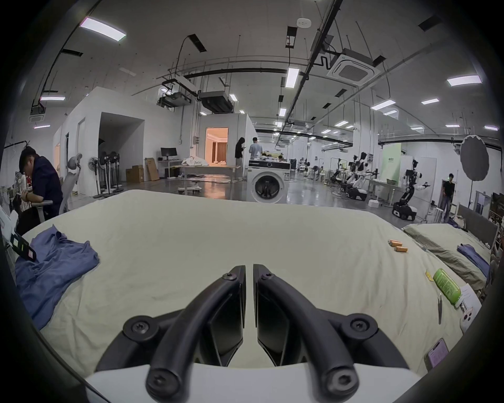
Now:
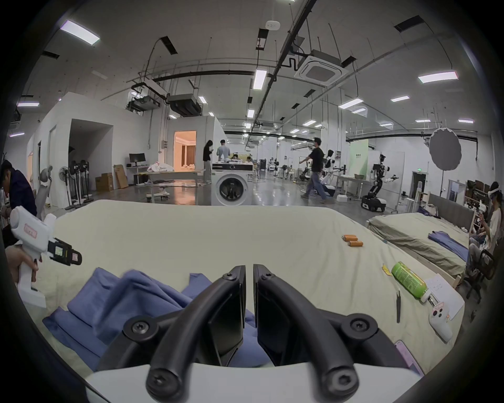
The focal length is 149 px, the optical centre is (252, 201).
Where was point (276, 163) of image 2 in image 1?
[307, 163]
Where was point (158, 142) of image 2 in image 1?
[190, 137]
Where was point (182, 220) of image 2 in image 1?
[227, 215]
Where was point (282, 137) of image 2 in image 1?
[313, 137]
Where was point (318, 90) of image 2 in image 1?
[350, 90]
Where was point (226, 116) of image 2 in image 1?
[257, 114]
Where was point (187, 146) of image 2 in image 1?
[217, 143]
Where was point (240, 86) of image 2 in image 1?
[271, 84]
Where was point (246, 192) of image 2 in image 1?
[282, 190]
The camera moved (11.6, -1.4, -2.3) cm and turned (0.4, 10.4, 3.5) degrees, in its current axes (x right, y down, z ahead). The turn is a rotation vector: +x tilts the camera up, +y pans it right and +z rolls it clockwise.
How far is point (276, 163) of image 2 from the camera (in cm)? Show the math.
Match in image 1: (307, 163)
Lens distortion: small
Without the rotation = (307, 163) rotated by (-0.4, -10.4, -3.5) degrees = (276, 164)
Disparity in y = 164 - 163 = 1 px, too small to triangulate
Depth by eye ≈ 745.9 cm
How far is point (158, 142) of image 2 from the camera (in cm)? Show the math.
Match in image 1: (190, 137)
Lens distortion: too large to triangulate
Depth by eye ≈ 543.4 cm
